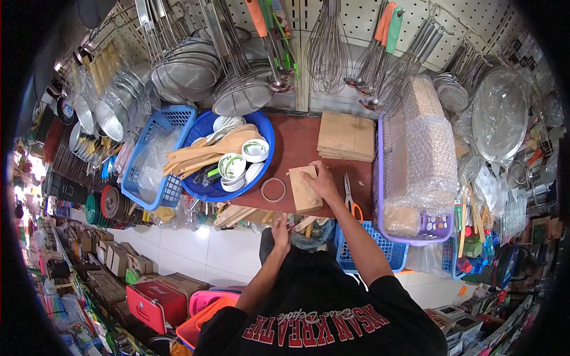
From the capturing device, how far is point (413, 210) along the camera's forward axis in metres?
0.496

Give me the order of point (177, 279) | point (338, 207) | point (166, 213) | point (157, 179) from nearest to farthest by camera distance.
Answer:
1. point (338, 207)
2. point (157, 179)
3. point (166, 213)
4. point (177, 279)

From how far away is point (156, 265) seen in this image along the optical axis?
1316mm

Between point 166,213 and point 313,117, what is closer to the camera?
point 313,117

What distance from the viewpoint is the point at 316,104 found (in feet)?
2.354

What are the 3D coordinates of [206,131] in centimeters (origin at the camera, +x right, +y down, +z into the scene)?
(-32.7, -18.3, 62.2)

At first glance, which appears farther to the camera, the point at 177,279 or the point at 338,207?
the point at 177,279

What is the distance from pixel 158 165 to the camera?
61.8 cm

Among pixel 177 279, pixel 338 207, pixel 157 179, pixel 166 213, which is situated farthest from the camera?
pixel 177 279

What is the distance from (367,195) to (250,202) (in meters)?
0.427

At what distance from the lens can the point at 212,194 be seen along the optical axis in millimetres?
600

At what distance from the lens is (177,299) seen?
0.872m

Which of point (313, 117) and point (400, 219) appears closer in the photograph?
point (400, 219)

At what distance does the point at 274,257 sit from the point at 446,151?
528 mm

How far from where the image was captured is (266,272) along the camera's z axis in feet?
1.550

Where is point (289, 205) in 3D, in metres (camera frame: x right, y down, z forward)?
(-0.010, 0.089, 0.629)

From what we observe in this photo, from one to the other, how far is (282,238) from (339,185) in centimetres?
26.5

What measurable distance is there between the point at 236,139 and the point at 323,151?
1.000ft

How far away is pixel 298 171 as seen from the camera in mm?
567

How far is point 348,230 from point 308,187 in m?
0.176

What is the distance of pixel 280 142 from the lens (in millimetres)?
689

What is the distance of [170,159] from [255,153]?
282mm

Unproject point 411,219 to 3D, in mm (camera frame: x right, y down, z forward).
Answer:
(382, 129, 483)
